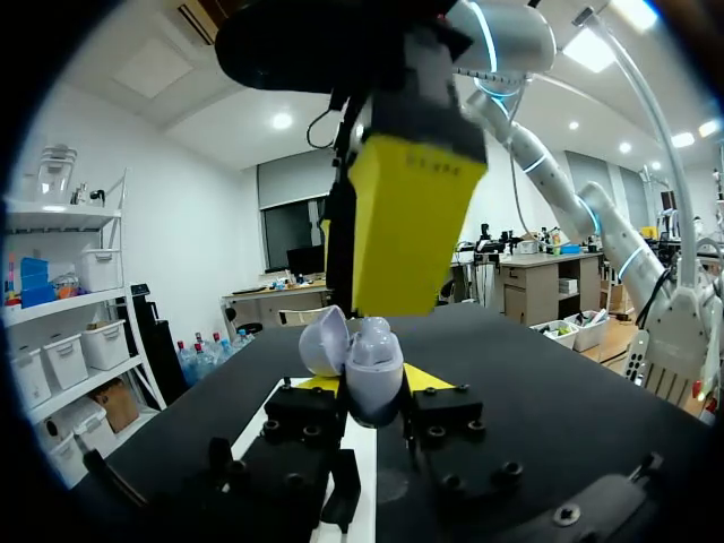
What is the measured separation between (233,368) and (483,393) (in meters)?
0.46

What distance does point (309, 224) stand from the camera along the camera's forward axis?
3.12 meters

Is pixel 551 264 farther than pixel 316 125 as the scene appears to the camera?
No

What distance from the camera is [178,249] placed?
5.664ft

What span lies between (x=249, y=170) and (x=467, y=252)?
3.20 m

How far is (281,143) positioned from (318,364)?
3107 mm

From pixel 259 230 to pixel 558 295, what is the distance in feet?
11.62

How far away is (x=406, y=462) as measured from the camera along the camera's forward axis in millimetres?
168

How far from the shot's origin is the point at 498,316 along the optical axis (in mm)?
524

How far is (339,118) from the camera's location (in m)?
2.18

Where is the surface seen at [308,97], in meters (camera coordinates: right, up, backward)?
(-0.601, 1.662, -1.701)

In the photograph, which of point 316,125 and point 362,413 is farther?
point 316,125

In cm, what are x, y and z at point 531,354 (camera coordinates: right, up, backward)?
(25.7, -12.7, -31.0)

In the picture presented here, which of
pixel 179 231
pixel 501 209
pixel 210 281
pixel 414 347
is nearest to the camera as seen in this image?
pixel 414 347

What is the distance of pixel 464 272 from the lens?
2.51 metres

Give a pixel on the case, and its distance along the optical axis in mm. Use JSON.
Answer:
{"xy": [364, 360], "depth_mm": 85}

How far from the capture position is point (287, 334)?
63.1 centimetres

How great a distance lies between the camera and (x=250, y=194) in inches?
117.79
